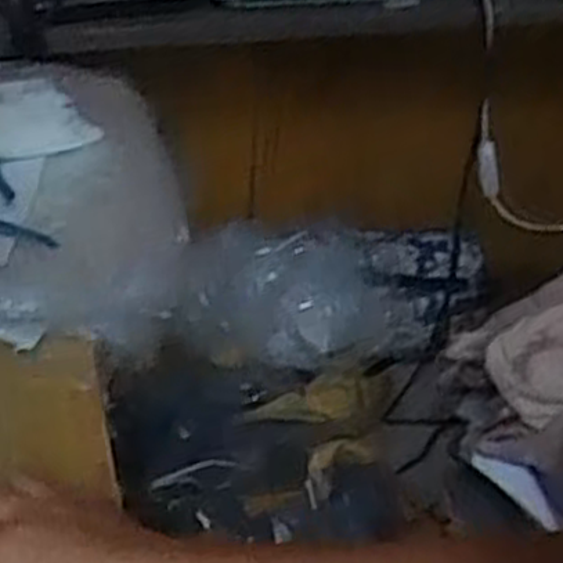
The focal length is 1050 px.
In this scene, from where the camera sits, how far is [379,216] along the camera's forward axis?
1462 mm

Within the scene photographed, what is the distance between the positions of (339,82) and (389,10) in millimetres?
221

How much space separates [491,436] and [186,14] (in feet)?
1.378

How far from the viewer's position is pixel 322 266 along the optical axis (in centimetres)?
99.3

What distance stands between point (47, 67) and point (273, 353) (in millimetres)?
331

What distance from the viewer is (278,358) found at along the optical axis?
0.961 meters

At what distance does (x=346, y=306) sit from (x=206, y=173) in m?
0.233

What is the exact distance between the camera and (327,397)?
0.949 metres

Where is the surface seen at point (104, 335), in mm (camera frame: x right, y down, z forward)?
(-108, 33, 636)

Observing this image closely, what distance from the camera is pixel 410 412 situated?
1.156 meters

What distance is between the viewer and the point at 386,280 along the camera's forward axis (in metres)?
1.149

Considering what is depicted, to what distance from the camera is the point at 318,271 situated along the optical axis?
3.252 ft

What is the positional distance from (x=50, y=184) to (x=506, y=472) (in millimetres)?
457

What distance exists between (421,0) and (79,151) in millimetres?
381

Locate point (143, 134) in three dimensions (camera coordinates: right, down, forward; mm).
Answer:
(-94, -100, 712)

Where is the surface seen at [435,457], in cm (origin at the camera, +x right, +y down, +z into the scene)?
(16.4, 19.0, 116.5)

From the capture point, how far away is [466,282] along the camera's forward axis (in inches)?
49.67

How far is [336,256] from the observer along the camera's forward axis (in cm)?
100.5
